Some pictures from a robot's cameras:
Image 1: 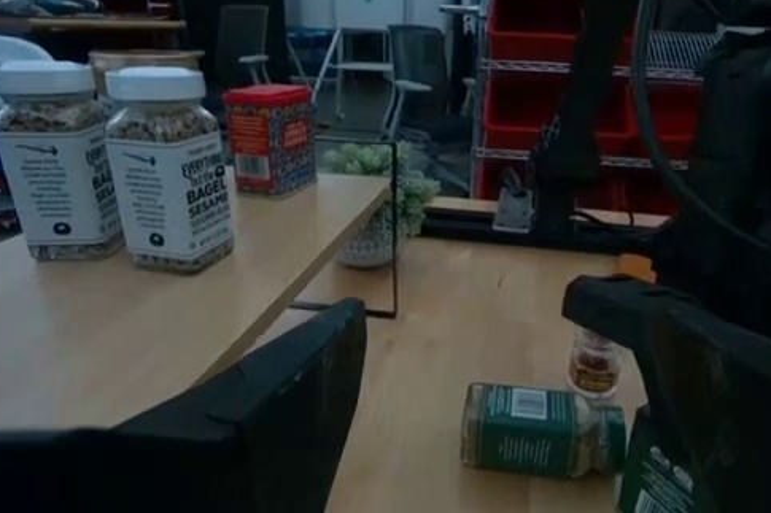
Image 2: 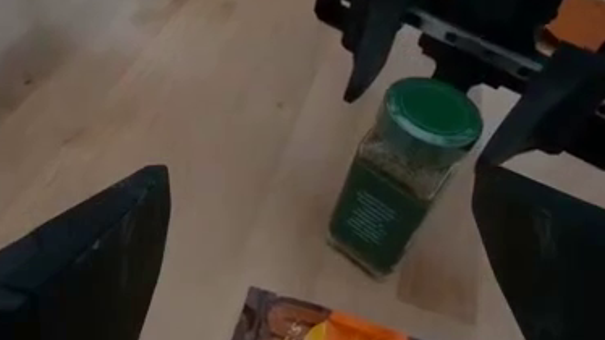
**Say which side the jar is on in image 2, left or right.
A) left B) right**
B

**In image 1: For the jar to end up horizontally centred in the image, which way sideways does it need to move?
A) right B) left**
A

